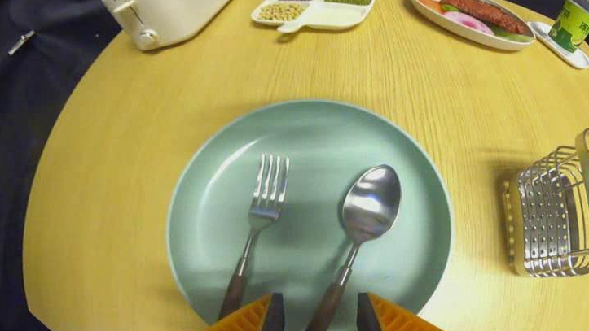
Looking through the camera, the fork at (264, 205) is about 20.3 cm away.
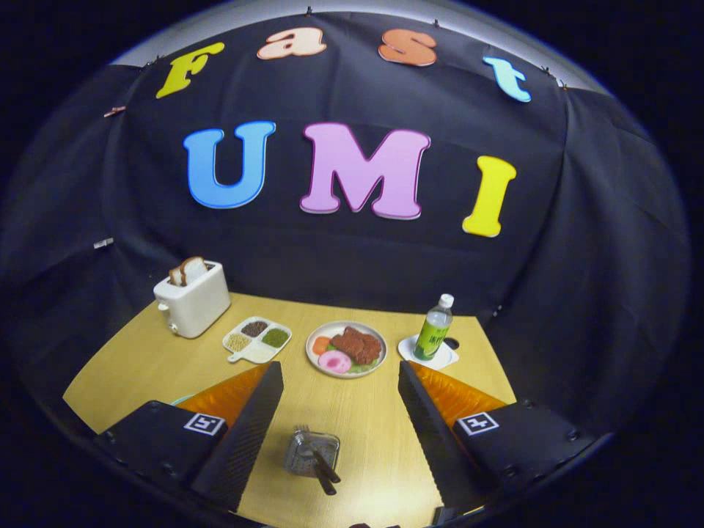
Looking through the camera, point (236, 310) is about 71.0 cm away.
